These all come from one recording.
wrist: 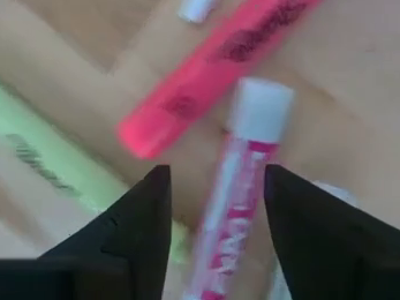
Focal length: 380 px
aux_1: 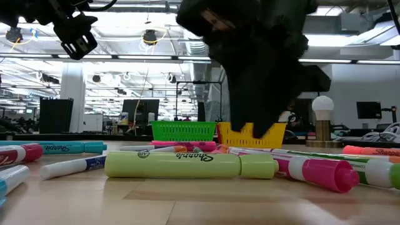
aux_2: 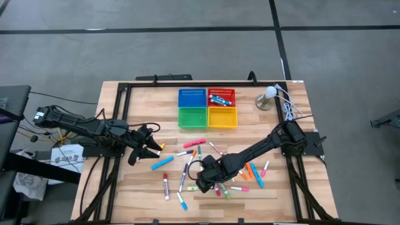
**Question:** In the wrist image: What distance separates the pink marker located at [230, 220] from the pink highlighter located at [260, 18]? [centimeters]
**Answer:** ~6.8 cm

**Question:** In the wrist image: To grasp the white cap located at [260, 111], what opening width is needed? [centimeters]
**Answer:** About 1.8 cm across.

